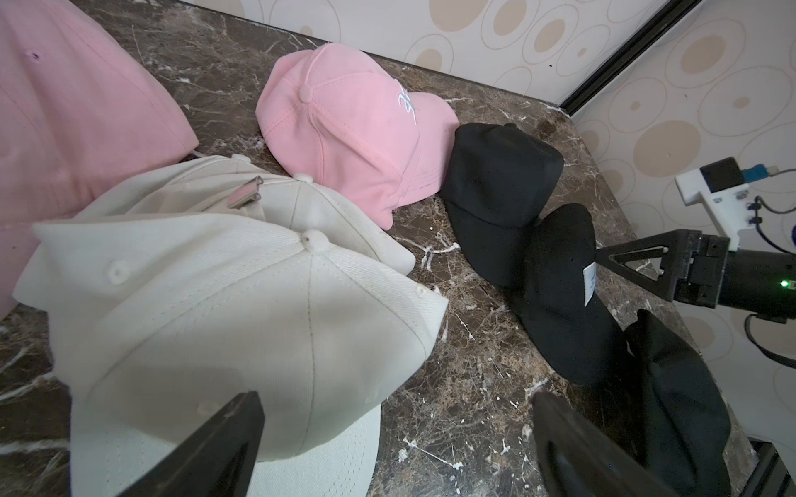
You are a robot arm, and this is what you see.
For alignment with the black cap near [504, 171], the direction of travel is right.
The white tag near [590, 271] lies to the gripper's right.
Measured along the approach axis, the fingertips are short of the white tag near [590, 271] by 21 cm.
The TCP, moving up or down in the tool frame to center on the black cap near [504, 171], needs to go 1 cm up.
Along the tool axis, the black cap near [504, 171] sits beyond the tool tip by 28 cm.
